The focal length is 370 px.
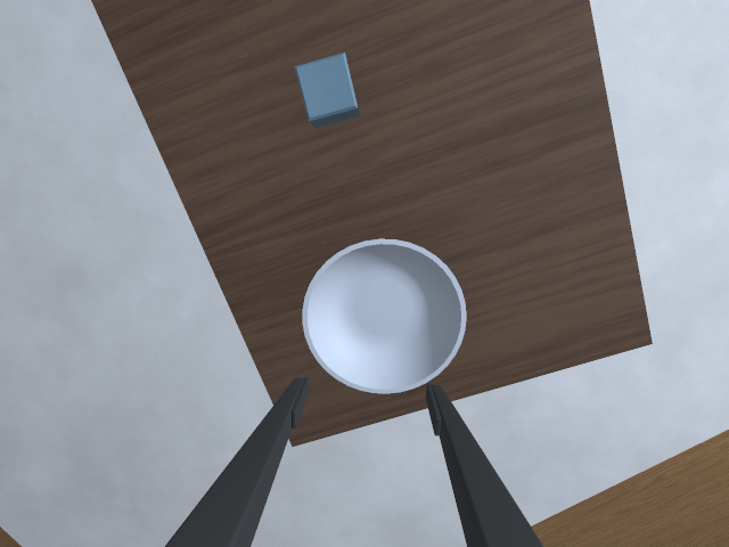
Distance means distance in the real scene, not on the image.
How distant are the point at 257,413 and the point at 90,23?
265 mm

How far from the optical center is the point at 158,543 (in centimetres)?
30.0

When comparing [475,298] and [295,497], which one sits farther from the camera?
[295,497]

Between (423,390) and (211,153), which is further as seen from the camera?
(423,390)

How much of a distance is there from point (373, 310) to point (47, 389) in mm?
247

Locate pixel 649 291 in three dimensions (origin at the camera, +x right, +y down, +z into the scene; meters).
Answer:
(0.186, 0.012, 0.240)

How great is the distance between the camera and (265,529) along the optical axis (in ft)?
0.963

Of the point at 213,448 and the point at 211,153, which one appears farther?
the point at 213,448

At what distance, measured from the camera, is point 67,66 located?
0.218 metres

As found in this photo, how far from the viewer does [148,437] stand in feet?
0.907

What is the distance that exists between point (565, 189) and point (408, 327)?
13.0 cm

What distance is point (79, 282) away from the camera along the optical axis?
0.249 meters

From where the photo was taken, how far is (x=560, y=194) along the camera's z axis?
0.744 feet

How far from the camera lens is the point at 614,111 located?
8.47 inches

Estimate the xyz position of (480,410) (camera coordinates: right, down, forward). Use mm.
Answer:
(83, 98, 263)

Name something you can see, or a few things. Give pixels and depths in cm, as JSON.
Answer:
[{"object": "bowl", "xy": [384, 316], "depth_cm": 24.4}, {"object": "cube", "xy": [327, 90], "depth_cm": 19.1}]

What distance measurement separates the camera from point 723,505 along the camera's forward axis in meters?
1.016

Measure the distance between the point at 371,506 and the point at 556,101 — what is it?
12.15 inches
